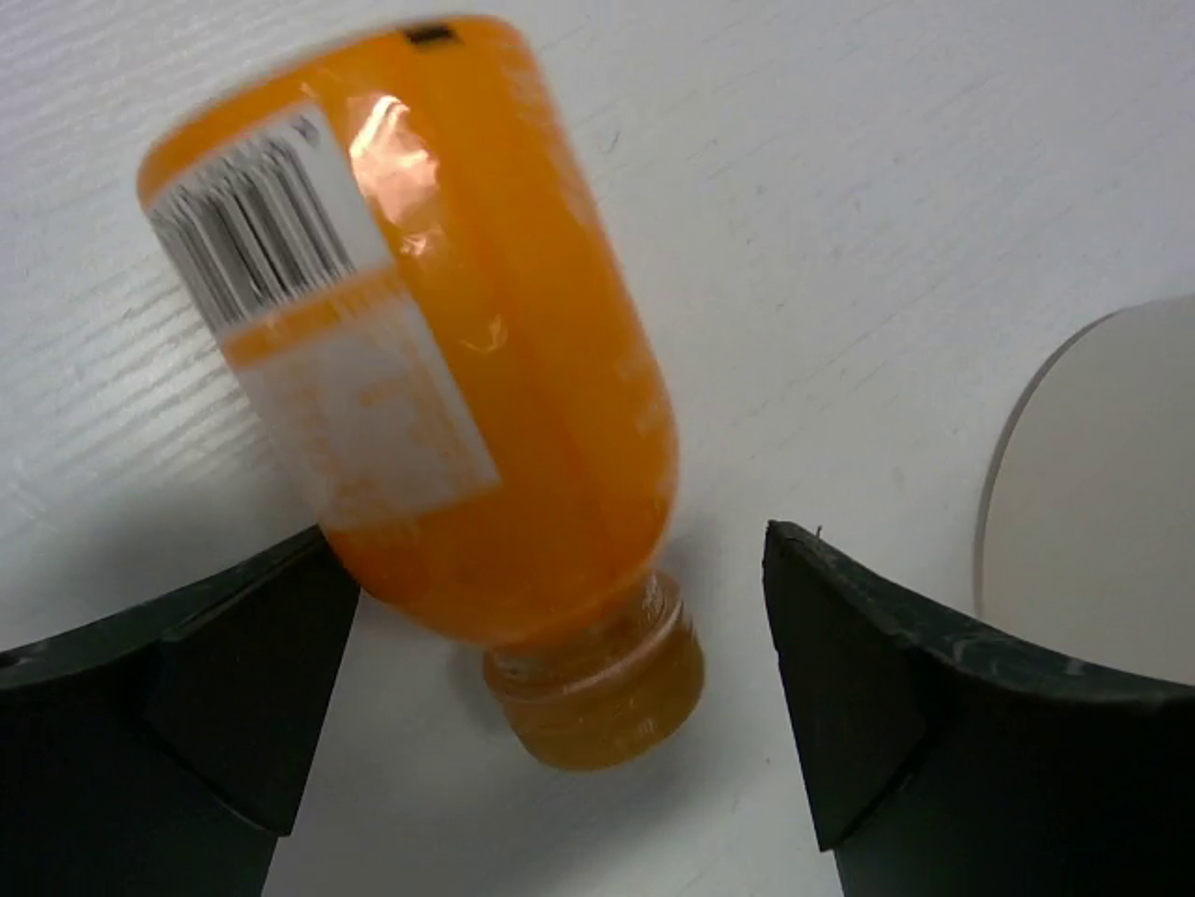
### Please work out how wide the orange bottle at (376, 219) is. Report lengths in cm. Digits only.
5.5

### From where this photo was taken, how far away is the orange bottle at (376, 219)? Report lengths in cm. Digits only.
8.7

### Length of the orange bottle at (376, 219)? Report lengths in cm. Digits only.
11.9

